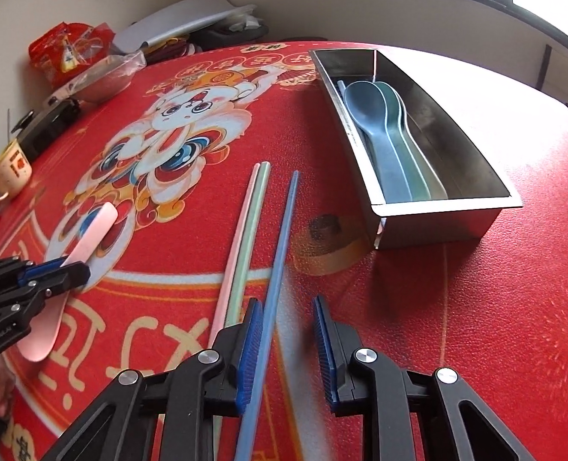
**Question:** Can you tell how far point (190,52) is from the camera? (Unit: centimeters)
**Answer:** Approximately 74.0 centimeters.

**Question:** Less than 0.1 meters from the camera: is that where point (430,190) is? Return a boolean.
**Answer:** False

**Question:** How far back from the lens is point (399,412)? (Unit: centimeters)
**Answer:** Estimated at 4.9 centimeters.

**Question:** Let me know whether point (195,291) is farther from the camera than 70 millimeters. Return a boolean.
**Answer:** True

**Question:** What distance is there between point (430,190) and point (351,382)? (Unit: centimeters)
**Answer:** It comes to 13.1 centimeters.

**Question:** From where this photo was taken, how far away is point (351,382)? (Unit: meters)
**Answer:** Estimated at 0.067 meters.

